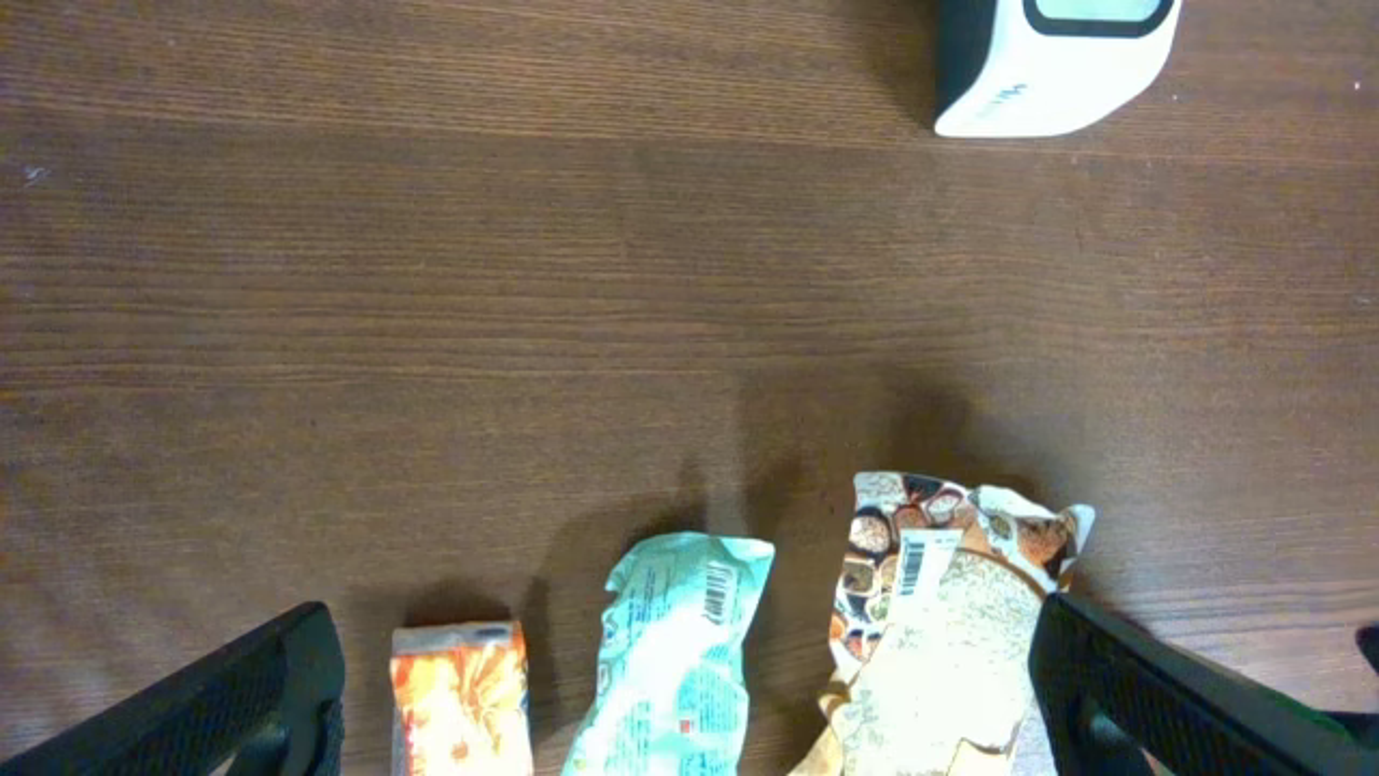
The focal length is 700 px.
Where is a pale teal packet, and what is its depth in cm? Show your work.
Location: (662, 725)
Edges: (600, 647), (743, 670)
Span in pixels = √((743 - 600)² + (670 - 647)²) = 145 px
True span ≈ 6.2 cm
Distance = focal length · true span / span in pixels = 700 · 6.2 / 145 = 29.9 cm
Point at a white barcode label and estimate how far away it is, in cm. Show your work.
Location: (927, 542)
Edges: (917, 617), (932, 528)
Span in pixels = √((932 - 917)² + (617 - 528)²) = 90 px
True span ≈ 4.1 cm
Distance = focal length · true span / span in pixels = 700 · 4.1 / 90 = 31.9 cm
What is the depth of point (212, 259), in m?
0.276
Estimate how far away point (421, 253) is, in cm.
29.3
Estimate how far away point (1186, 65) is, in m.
0.378
